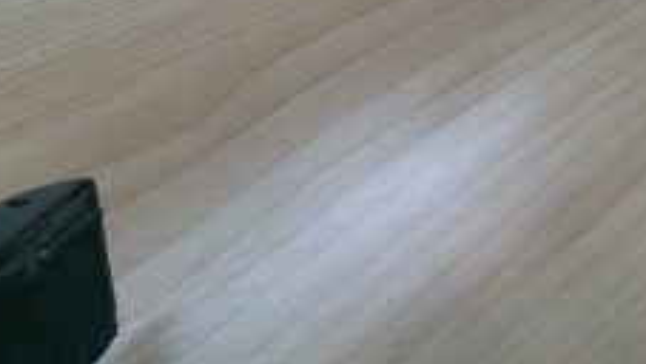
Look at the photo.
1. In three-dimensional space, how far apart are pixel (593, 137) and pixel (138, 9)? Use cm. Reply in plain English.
From pixel (593, 137) to pixel (138, 9) it is 12.1 cm.
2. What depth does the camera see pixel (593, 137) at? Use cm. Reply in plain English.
From the lens, pixel (593, 137) is about 15.9 cm away.
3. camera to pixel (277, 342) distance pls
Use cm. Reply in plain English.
From the viewpoint of this photo, pixel (277, 342) is 11.9 cm away.
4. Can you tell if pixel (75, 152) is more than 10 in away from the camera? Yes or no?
No
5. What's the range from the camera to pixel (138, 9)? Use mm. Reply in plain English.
The depth of pixel (138, 9) is 160 mm.
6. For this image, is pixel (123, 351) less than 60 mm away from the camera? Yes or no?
No
